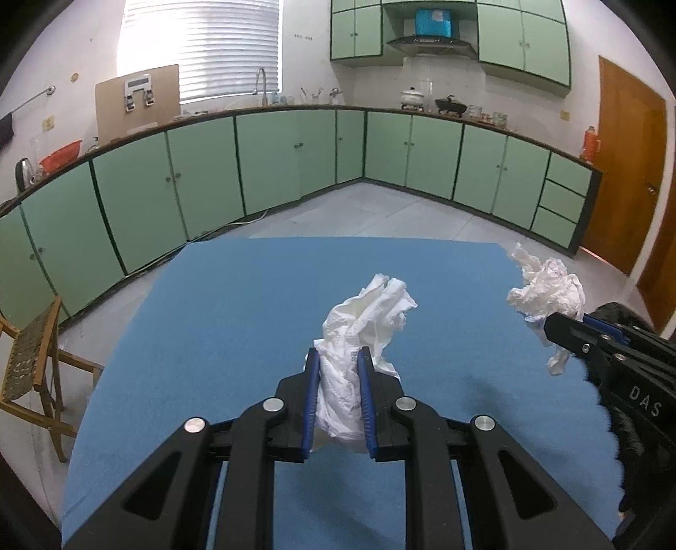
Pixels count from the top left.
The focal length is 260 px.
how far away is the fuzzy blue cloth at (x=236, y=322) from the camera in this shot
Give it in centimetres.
That's 26.4 cm.
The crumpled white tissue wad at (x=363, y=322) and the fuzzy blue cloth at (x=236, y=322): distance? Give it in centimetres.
18.4 cm
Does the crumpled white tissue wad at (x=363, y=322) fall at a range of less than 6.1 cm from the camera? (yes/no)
no
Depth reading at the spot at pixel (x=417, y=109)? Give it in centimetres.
Approximately 188.0 cm.
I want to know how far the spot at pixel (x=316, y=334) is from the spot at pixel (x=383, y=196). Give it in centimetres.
The distance is about 204.4 cm.
